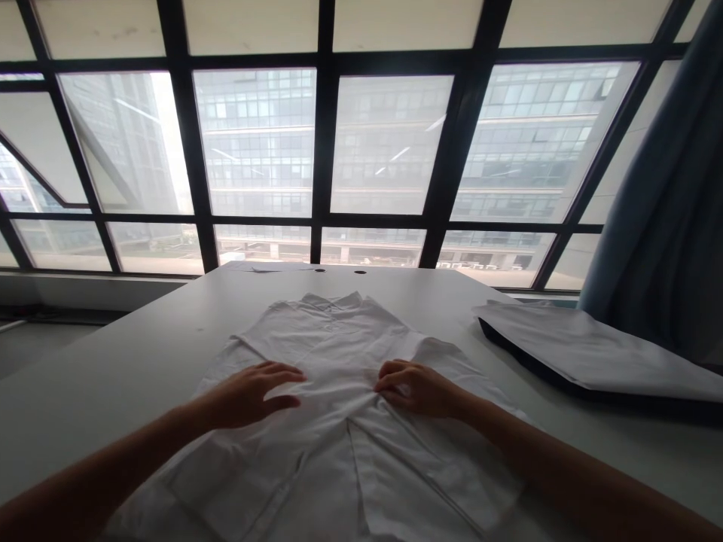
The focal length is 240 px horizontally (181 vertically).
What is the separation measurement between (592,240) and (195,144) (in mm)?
3763

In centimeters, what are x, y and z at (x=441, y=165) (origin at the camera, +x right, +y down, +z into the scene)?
(46.5, -87.0, 164.0)

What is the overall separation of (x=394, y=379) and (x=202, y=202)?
185.9cm

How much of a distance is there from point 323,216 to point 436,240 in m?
0.846

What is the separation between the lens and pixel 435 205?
1714 mm

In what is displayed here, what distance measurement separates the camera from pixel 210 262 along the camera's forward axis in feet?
5.791

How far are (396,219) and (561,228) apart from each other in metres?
1.210

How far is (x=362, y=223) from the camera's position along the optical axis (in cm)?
179.1

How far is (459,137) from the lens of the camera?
5.357 feet

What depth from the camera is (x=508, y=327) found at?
64.0cm

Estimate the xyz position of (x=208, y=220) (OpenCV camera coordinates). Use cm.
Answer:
(-113.6, -50.3, 159.8)

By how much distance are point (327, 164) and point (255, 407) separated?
1.660 m

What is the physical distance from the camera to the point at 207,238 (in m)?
1.667

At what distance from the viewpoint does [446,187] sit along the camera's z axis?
170.7 cm

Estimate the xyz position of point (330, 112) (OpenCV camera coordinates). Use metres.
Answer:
(-0.188, -1.224, 1.405)

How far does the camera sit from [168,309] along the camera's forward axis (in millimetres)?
640

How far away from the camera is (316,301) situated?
0.734 meters
